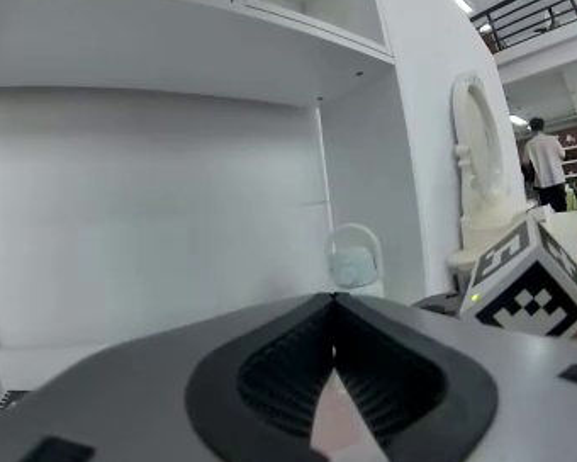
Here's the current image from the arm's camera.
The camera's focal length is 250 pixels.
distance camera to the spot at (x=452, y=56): 96.6 centimetres
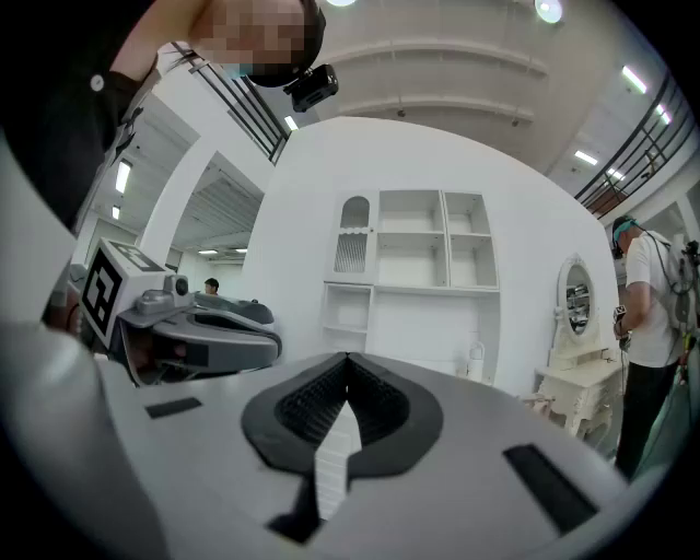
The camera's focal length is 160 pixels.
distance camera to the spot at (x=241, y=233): 301.6 centimetres
